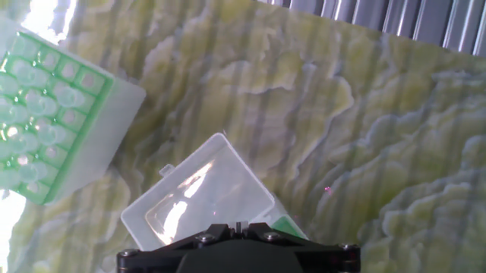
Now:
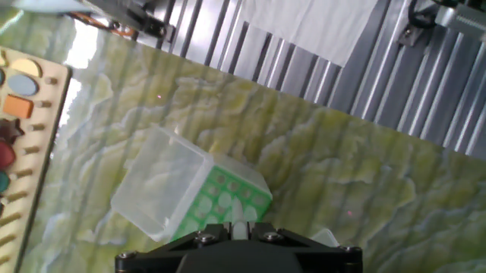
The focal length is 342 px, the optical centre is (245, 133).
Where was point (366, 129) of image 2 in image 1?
[278, 17]
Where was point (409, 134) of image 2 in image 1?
[335, 18]
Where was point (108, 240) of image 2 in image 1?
out of view
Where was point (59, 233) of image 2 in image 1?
out of view
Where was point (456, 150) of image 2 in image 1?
[398, 34]
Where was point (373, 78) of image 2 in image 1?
out of view
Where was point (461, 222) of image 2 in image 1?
[417, 129]
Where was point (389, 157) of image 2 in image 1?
[313, 52]
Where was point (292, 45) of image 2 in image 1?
out of view
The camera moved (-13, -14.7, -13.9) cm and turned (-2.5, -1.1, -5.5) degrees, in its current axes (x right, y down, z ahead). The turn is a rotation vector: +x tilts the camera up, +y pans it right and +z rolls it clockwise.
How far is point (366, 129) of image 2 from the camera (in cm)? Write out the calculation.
In image 1: (278, 17)
Lens distortion: small
Without the rotation = (278, 17) rotated by (2.5, 1.1, 5.5) degrees = (297, 4)
Shift in y = 4 − 129 = -125 px
Pixels from centre = 4 − 133 = -129 px
Depth = (focal length × move down − pixels from centre × move ahead) ÷ shift = (342 × (-14.7) − (-129) × (-13.9)) ÷ (-125) = (-5027.4 − 1793.1) ÷ (-125) = -6820.5 ÷ (-125) = 54.6 cm
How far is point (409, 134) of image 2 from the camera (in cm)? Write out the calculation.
In image 1: (335, 18)
Lens distortion: small
Without the rotation = (335, 18) rotated by (2.5, 1.1, 5.5) degrees = (355, 10)
Shift in y = 10 − 134 = -124 px
Pixels from centre = 10 − 133 = -123 px
Depth = (focal length × move down − pixels from centre × move ahead) ÷ shift = (342 × (-14.7) − (-123) × (-13.9)) ÷ (-124) = (-5027.4 − 1709.7) ÷ (-124) = -6737.1 ÷ (-124) = 54.3 cm
